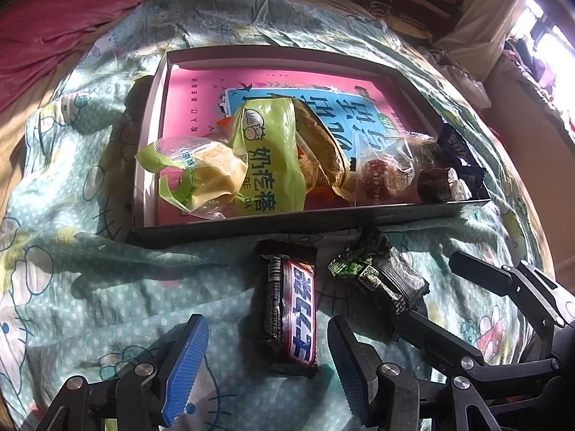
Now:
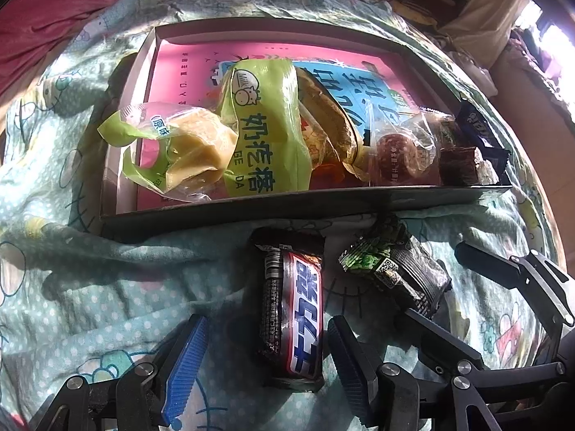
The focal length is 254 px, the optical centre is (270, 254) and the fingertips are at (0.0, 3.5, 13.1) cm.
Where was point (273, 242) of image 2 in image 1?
[274, 252]
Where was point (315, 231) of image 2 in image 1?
[310, 243]
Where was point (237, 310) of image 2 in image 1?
[244, 307]
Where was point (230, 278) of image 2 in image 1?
[239, 280]
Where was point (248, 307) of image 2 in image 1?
[254, 304]
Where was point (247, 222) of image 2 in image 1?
[253, 235]
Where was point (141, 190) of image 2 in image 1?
[160, 206]
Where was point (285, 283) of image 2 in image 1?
[285, 285]
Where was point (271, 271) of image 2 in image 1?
[273, 275]
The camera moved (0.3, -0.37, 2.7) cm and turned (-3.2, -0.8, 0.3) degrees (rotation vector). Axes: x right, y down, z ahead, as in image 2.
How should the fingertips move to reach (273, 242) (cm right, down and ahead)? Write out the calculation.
In image 1: (274, 252)
Lens distortion: small
Corrected for the turn = (274, 252) rotated by (3.2, 0.8, -0.3) degrees = (278, 238)
Disparity in x = 278 − 273 = 5 px, too small to triangulate
Depth ≈ 12.6 cm
Right of the camera = (x − centre x) × depth ÷ focal length = (273 − 270) × 12.6 ÷ 254 = 0.1 cm
Down from the camera = (y − centre y) × depth ÷ focal length = (242 − 254) × 12.6 ÷ 254 = -0.6 cm
Offset = (right, down, depth) − fingertips = (0.1, -0.6, 12.6) − (0.0, 3.5, 13.1) = (0.1, -4.1, -0.5) cm
Between the fingers? no
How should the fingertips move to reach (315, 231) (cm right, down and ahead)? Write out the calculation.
In image 1: (310, 243)
Lens distortion: small
Corrected for the turn = (310, 243) rotated by (3.2, 0.8, -0.3) degrees = (314, 228)
Disparity in y = 228 − 231 = -3 px, too small to triangulate
Depth ≈ 13.5 cm
Right of the camera = (x − centre x) × depth ÷ focal length = (315 − 270) × 13.5 ÷ 254 = 2.4 cm
Down from the camera = (y − centre y) × depth ÷ focal length = (231 − 254) × 13.5 ÷ 254 = -1.2 cm
Offset = (right, down, depth) − fingertips = (2.4, -1.2, 13.5) − (0.0, 3.5, 13.1) = (2.4, -4.7, 0.4) cm
Between the fingers? no
